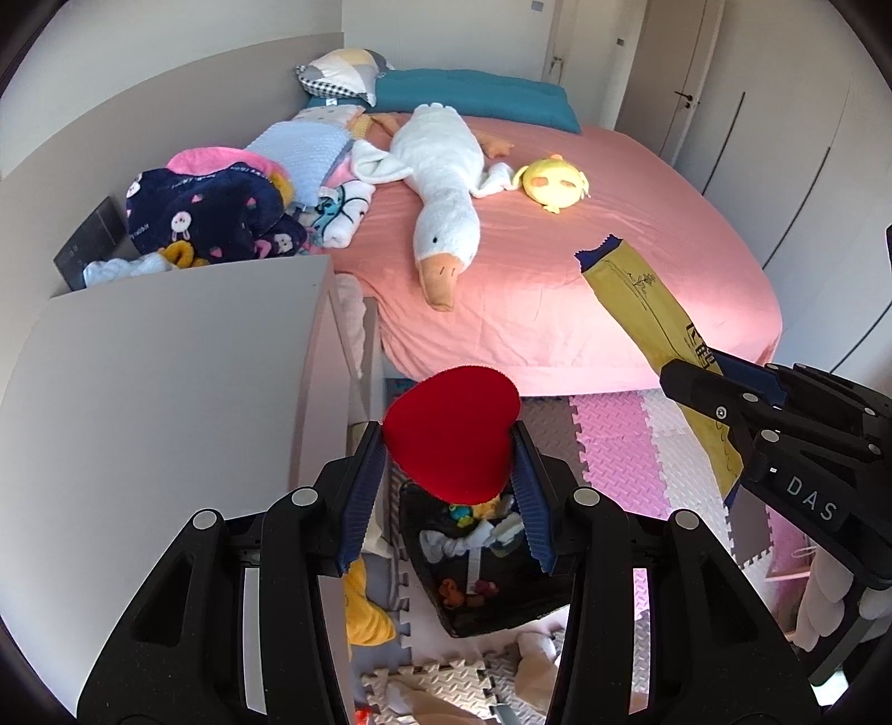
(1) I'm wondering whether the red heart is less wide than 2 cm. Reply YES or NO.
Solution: NO
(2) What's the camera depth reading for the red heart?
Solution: approximately 10.4 cm
